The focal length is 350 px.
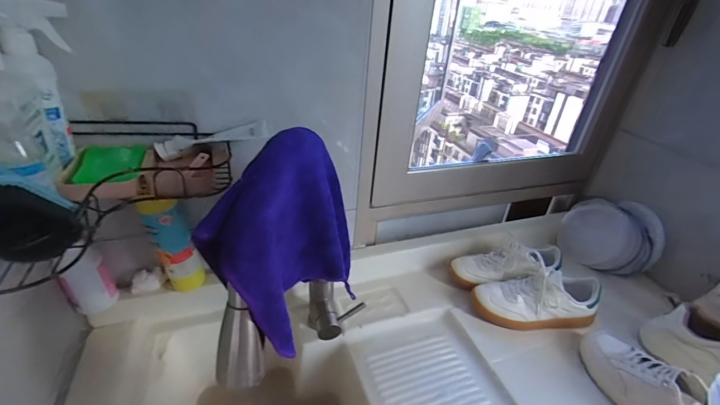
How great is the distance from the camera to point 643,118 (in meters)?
0.923

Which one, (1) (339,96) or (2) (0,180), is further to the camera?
(1) (339,96)

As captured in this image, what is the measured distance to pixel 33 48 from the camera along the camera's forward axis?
15.95 inches

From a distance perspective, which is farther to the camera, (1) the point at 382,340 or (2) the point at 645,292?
(2) the point at 645,292

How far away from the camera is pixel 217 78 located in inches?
20.78

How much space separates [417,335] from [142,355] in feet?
1.597

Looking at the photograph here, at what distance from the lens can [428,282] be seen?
77.4 centimetres

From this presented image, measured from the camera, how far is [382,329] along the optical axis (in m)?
0.676

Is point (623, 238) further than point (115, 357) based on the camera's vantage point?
Yes

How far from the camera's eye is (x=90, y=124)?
1.594ft

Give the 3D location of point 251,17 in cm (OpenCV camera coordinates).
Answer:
(-15.2, -25.8, 48.9)

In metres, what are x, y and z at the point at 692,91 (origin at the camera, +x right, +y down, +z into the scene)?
(0.854, -0.285, 0.901)

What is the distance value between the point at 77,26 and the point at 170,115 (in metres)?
0.142

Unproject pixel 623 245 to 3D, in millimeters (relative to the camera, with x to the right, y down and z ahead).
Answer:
(602, 99, 802)

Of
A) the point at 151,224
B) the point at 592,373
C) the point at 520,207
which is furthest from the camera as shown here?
the point at 520,207

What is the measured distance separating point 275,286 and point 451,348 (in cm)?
43.4

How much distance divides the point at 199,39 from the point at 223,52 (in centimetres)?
3.5

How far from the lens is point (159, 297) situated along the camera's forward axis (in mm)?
631

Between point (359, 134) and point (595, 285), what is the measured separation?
0.551m

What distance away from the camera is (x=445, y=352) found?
2.126ft

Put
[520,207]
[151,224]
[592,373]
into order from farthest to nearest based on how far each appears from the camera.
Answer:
1. [520,207]
2. [592,373]
3. [151,224]

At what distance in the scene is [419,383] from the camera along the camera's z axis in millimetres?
597

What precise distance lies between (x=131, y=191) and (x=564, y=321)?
2.543 ft
